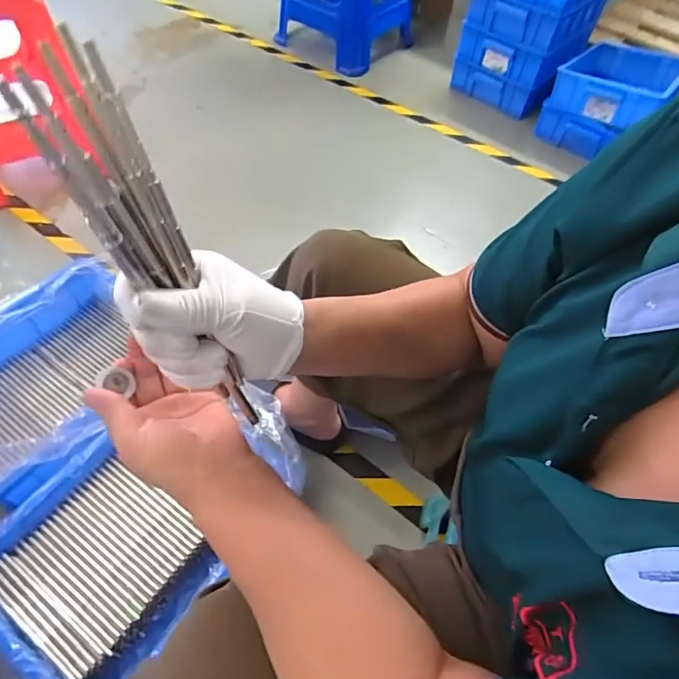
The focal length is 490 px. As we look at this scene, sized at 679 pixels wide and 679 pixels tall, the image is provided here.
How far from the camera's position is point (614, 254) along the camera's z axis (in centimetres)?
25.0

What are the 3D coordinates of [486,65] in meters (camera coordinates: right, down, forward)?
(0.457, -0.854, 1.529)

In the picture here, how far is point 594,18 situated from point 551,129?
1.246 feet

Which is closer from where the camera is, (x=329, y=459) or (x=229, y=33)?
(x=329, y=459)

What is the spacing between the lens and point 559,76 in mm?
1404

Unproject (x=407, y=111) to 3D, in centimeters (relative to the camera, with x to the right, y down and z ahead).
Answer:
(22.2, -74.8, 161.4)

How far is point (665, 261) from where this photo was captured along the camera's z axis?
0.20 metres

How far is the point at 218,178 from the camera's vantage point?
4.209 feet

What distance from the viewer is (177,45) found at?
1761 mm

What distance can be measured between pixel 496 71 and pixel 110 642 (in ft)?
5.60

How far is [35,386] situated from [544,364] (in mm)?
963

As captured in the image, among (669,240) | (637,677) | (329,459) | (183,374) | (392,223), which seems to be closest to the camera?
(637,677)

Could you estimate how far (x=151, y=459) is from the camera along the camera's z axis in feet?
1.09

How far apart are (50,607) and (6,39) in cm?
141.6

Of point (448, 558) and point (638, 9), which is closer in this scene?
point (448, 558)

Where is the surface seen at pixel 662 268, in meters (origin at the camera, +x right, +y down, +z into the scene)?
(0.131, -0.029, 0.198)

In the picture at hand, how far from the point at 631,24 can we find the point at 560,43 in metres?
0.59

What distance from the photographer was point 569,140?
147.1 cm

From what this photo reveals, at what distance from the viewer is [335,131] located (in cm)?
147.7

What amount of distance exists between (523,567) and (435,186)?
1.28 m

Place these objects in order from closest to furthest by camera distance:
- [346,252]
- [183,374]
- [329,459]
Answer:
1. [183,374]
2. [346,252]
3. [329,459]

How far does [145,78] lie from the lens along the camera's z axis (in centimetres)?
155.9

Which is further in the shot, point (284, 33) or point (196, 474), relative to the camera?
point (284, 33)
